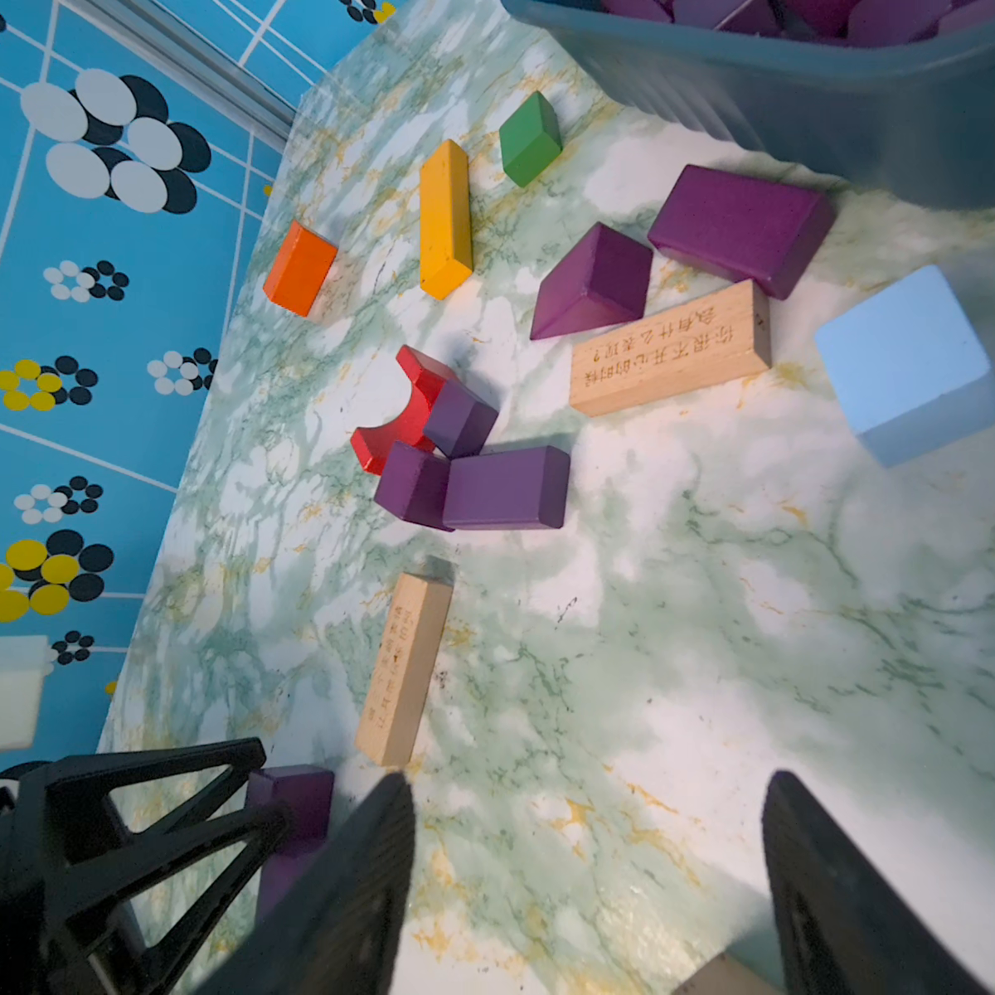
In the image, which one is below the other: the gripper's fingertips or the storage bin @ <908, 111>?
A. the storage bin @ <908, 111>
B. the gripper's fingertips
B. the gripper's fingertips
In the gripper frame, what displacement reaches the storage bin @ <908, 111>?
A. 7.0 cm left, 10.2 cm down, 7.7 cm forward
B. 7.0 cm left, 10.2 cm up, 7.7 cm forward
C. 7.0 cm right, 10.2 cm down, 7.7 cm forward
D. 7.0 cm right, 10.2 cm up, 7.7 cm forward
D. 7.0 cm right, 10.2 cm up, 7.7 cm forward
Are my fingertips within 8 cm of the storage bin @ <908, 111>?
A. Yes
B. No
B. No
